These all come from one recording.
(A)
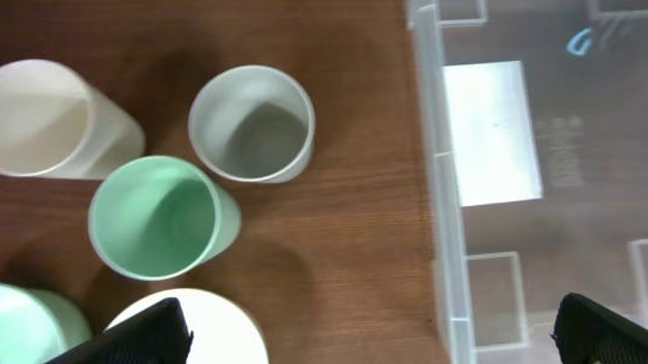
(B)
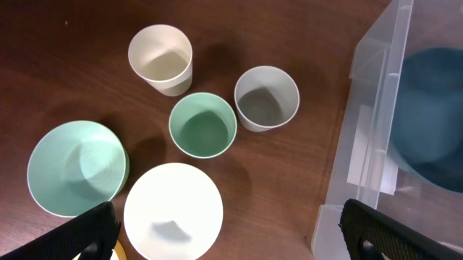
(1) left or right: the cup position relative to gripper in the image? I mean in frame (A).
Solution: left
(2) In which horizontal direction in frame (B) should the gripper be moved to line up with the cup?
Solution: left
